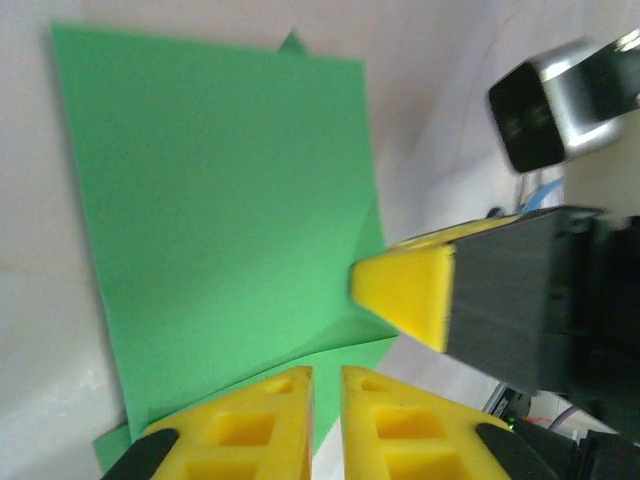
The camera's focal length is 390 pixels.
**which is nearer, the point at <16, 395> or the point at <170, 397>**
Between the point at <16, 395> and the point at <170, 397>, the one closer to the camera is the point at <16, 395>.

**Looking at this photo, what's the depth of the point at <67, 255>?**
The depth of the point at <67, 255> is 3.7 inches.

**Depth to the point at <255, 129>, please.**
From the look of it, the point at <255, 129> is 5.0 inches from the camera.

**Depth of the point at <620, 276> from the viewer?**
Relative to the camera, the point at <620, 276> sits at a depth of 4.9 inches.

